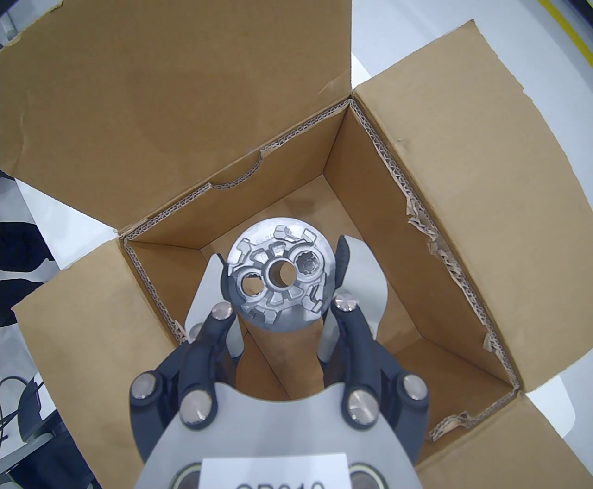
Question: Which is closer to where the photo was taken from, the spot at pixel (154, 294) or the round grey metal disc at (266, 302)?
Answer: the round grey metal disc at (266, 302)

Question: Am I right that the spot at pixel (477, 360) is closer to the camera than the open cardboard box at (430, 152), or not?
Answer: nope

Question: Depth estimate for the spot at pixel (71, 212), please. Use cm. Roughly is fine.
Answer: approx. 33 cm

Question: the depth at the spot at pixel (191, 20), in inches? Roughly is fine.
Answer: approx. 4 in

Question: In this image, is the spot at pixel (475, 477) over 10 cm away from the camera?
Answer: yep

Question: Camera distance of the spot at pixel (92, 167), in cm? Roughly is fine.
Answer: approx. 13 cm

